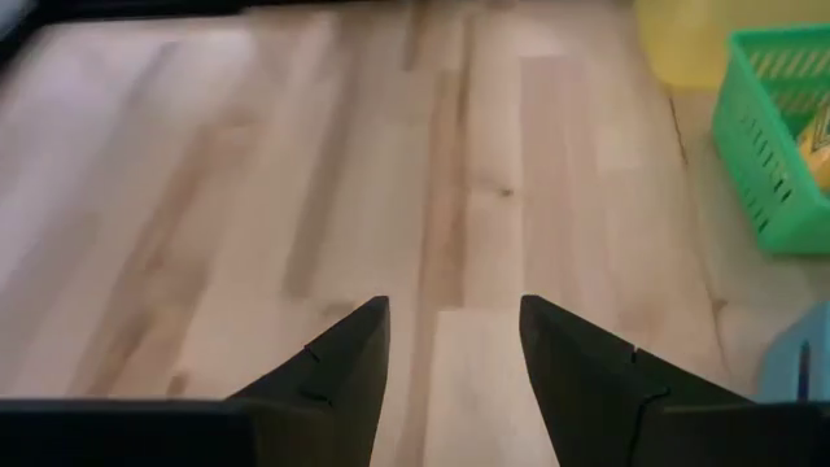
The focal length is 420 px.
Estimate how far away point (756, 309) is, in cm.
19.7
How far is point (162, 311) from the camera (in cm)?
23.3
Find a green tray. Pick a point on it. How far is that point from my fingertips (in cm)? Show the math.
Where the fingertips would meet: pixel (457, 311), depth ≈ 11.0 cm
Green tray: pixel (776, 82), depth ≈ 22.8 cm
Forward = object depth - fingertip depth = 22.8 - 11.0 = 11.8 cm
Right of the fingertips ≈ 18.6 cm
Down from the fingertips ≈ -10.4 cm
Straight-line distance = √(forward² + right² + down²) = √(11.8² + 18.6² + (-10.4)²) = 24.4 cm
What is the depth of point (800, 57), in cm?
21.8
